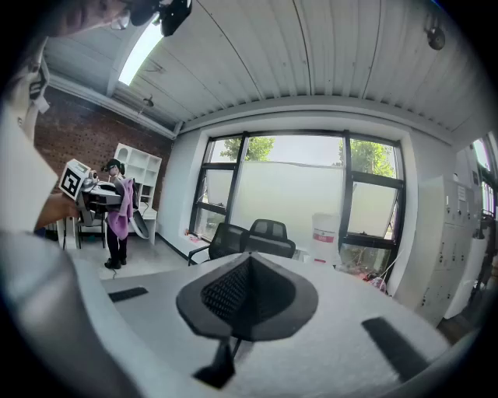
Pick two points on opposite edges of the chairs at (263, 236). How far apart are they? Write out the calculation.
True span ≈ 44.7 cm
Endpoints: (244, 234), (291, 240)
Span in the image = sqrt((291 - 244)^2 + (240 - 234)^2) = 47 px
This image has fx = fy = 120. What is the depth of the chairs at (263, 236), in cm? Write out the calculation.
Depth = focal length * true span / span in the image = 120 * 44.7 / 47 = 114.1 cm
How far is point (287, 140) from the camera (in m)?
1.799
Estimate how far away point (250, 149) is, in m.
2.048
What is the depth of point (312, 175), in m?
1.563
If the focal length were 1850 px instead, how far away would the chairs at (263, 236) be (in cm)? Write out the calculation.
Depth = focal length * true span / span in the image = 1850 * 44.7 / 47 = 1759.5 cm
